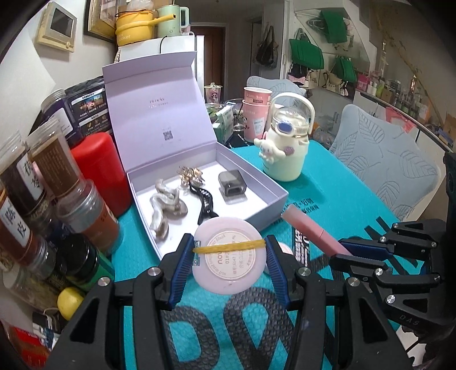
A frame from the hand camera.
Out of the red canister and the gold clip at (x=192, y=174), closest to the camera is the red canister.
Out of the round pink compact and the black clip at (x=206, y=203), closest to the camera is the round pink compact.
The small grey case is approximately forty-five millimetres in width.
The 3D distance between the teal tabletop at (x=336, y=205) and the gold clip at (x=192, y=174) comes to three hundred twenty-one millimetres.
